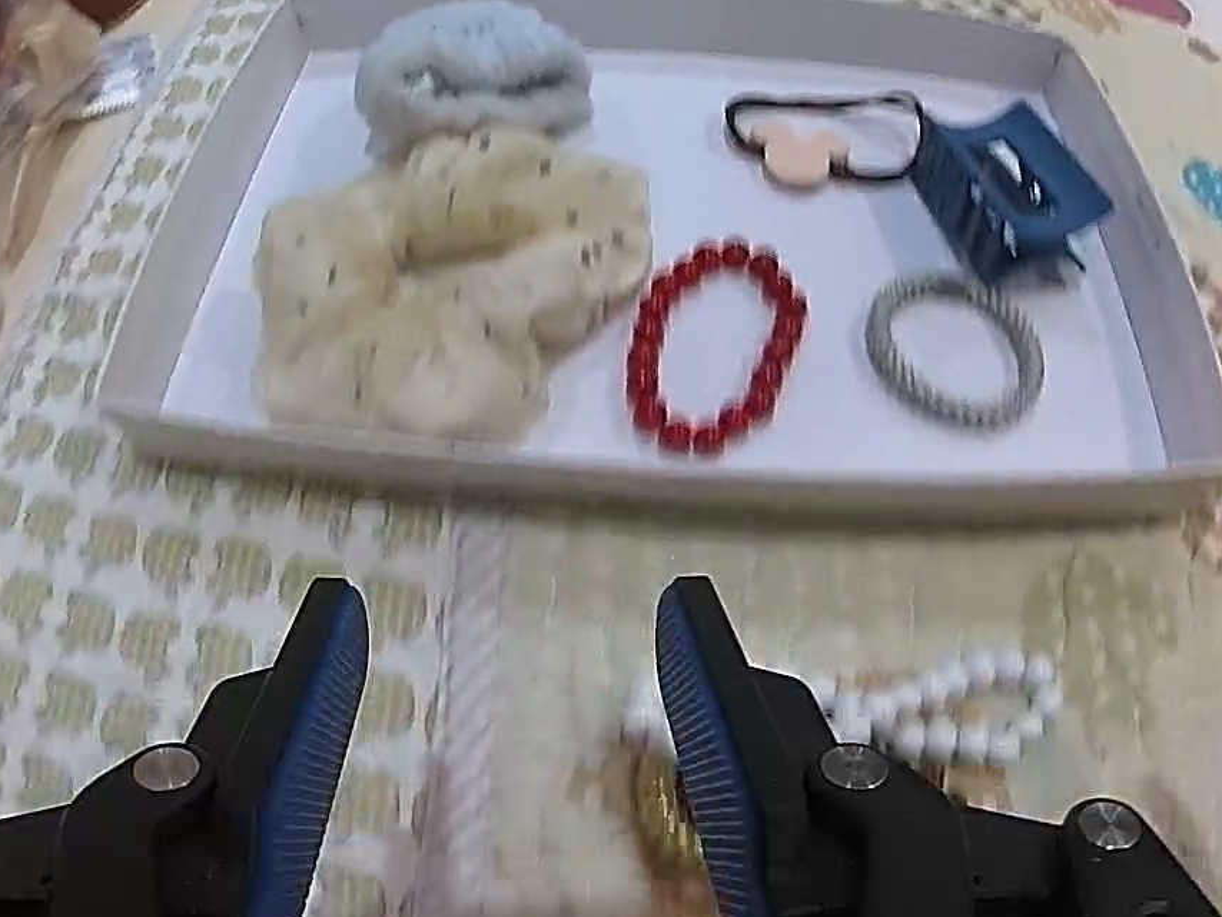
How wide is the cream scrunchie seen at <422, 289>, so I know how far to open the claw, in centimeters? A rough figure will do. 11 cm.
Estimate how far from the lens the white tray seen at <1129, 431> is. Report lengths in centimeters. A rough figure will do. 23 cm.
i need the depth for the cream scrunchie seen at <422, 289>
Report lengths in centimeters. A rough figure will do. 25 cm.
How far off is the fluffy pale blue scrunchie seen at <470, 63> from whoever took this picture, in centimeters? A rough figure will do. 29 cm.
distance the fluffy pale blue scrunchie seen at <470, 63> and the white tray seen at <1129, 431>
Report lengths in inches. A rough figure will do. 10 in.
